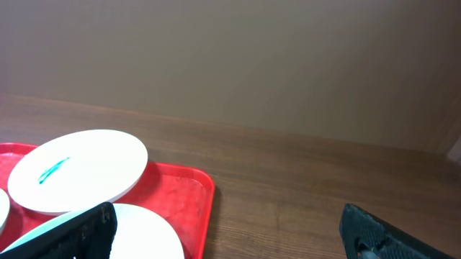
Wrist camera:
**Question:** how much further forward from fingertips to the white plate at (101, 155)
Tell me briefly.
**Answer:** About 11.2 in along the axis.

**Question:** Right or left: which way to slide the gripper toward the white plate at (101, 155)? Tell me briefly.
**Answer:** Left, no doubt.

